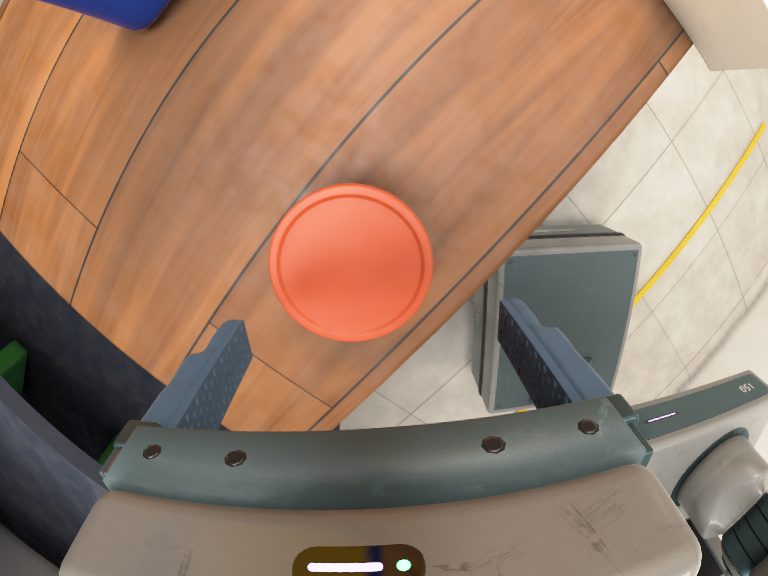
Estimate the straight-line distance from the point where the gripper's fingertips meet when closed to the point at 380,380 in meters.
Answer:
0.19

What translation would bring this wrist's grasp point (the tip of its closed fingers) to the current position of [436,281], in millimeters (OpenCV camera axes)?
(47, -24, 141)

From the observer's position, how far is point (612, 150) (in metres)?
0.99

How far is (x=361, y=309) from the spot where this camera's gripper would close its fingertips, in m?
0.06

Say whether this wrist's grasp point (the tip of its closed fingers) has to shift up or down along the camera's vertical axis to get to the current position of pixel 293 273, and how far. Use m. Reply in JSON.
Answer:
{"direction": "up", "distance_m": 0.027}

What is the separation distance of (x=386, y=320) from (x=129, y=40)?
0.31 m

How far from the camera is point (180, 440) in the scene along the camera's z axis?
2.78 inches

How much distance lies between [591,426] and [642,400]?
1.78 metres

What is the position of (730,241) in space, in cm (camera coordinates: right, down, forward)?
(143.1, -19.2, 110.6)

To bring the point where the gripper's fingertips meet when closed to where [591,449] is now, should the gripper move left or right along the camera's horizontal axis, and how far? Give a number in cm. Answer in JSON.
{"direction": "right", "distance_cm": 4.5}

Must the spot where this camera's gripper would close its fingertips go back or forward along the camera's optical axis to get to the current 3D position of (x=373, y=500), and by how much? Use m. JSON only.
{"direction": "back", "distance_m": 0.106}

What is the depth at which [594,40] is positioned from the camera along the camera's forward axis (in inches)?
9.04

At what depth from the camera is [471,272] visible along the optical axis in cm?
30.1

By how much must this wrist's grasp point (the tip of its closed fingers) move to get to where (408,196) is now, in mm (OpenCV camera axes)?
(23, -86, 115)

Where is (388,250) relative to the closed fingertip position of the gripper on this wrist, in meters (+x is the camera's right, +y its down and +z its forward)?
(0.008, -0.039, 0.049)

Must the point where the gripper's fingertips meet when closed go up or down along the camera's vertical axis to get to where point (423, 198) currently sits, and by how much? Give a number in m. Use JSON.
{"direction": "up", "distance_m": 0.085}

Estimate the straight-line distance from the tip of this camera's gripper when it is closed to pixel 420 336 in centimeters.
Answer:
16.4

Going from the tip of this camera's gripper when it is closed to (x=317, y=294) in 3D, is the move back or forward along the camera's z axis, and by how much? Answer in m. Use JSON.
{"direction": "forward", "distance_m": 0.057}

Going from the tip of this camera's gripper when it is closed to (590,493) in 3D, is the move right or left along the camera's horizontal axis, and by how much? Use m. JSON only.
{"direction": "right", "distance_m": 0.040}

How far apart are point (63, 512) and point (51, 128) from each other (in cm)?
61.8
